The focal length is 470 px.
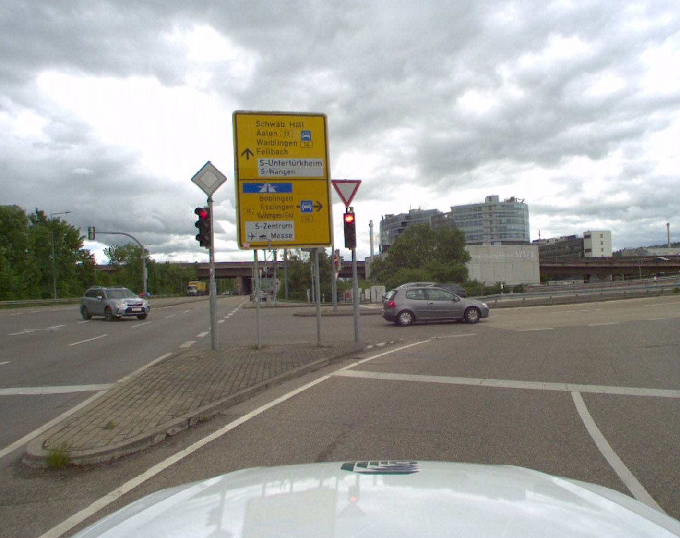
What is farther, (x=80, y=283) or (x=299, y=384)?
(x=80, y=283)

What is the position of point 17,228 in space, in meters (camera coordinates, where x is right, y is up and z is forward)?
(-31.81, 3.95, 48.89)

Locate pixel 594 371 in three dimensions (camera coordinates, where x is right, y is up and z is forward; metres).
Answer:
(4.28, -1.68, 7.47)

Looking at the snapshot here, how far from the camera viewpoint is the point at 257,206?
11.3 m

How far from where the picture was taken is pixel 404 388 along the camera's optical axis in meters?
6.76

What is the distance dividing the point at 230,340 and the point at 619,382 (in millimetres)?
10791

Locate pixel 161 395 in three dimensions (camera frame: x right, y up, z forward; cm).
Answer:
(-232, -164, 624)

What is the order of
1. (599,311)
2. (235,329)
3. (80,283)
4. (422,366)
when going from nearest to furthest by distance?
(422,366)
(235,329)
(599,311)
(80,283)

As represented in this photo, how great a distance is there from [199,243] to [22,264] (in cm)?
4924

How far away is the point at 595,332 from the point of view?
1299 cm

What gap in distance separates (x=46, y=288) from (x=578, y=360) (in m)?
63.7

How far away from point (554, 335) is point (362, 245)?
5968 millimetres

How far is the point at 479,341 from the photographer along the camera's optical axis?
12.1 meters

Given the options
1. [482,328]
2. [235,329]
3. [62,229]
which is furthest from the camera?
[62,229]

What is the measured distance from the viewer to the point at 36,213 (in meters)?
57.6

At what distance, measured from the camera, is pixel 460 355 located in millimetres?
9537

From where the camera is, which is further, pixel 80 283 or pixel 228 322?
pixel 80 283

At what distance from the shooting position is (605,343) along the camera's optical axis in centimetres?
1068

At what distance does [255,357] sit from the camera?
9.40 metres

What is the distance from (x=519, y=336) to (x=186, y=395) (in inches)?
375

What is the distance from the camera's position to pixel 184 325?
20253 mm

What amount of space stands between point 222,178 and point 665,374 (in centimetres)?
981
